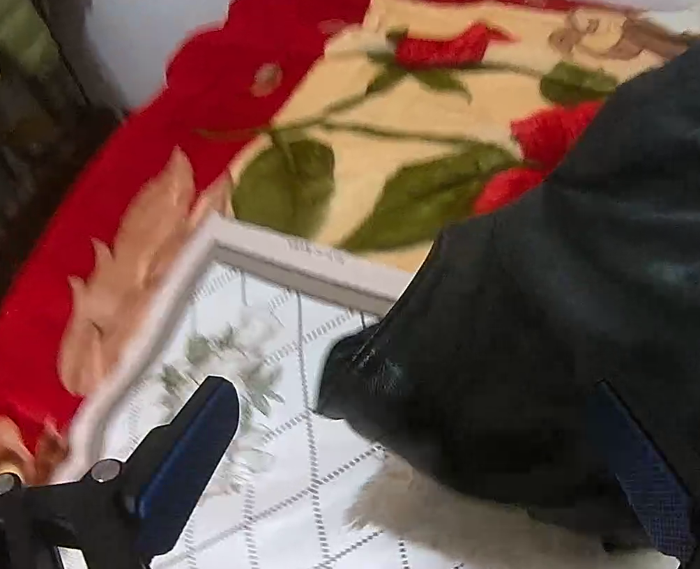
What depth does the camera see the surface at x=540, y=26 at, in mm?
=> 520
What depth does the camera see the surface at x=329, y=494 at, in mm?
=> 280
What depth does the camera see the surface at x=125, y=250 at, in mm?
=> 433
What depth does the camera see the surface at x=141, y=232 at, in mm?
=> 442
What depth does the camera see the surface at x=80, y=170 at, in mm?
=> 1292
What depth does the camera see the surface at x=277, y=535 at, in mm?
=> 271
